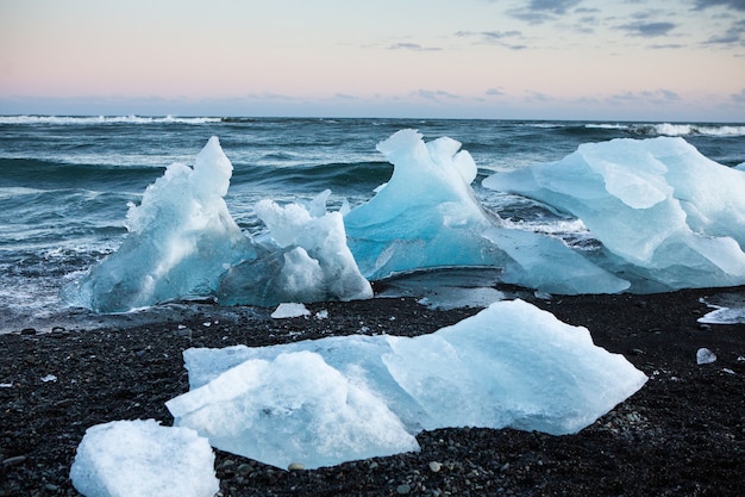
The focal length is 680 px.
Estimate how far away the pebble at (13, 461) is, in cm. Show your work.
Endpoints: (0, 463), (26, 457)
Actual span ~ 9.4 cm
Span in the image = sqrt((26 - 0)**2 + (463 - 457)**2) = 27 px
Distance = focal length * actual span / span in the image = 680 * 9.4 / 27 = 236.7 cm
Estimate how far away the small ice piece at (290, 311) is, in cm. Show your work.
Endpoints: (271, 314), (310, 311)
Actual span ~ 26.0 cm
Span in the image = sqrt((310 - 271)**2 + (314 - 311)**2) = 39 px
Distance = focal length * actual span / span in the image = 680 * 26.0 / 39 = 453.3 cm
